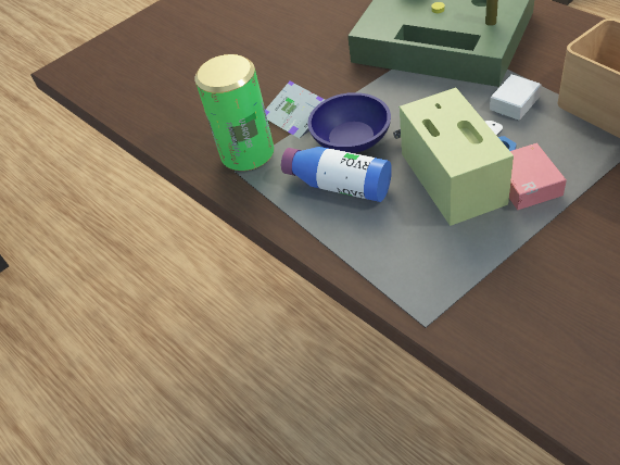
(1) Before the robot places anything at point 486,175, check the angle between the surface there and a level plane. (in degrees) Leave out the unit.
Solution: 90
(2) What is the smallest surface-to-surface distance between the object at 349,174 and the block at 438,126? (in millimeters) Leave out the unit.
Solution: 28
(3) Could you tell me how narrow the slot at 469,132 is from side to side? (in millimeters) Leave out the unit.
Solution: 15
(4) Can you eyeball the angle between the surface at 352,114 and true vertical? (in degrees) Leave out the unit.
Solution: 47
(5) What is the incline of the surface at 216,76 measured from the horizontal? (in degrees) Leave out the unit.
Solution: 0
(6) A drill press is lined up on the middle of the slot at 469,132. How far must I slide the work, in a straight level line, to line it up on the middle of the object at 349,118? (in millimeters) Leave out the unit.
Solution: 157
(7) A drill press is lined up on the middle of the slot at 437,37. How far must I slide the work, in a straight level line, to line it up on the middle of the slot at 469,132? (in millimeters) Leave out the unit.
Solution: 222
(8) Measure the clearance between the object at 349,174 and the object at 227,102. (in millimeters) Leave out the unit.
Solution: 33
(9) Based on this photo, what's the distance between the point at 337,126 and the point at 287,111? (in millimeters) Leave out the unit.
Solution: 72
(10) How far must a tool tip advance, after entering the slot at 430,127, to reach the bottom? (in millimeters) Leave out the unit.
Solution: 16
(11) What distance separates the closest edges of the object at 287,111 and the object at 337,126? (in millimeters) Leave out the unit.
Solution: 7
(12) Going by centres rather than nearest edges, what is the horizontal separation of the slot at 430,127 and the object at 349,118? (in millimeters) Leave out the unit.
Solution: 118
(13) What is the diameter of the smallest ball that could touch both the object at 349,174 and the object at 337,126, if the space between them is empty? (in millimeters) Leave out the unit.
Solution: 8
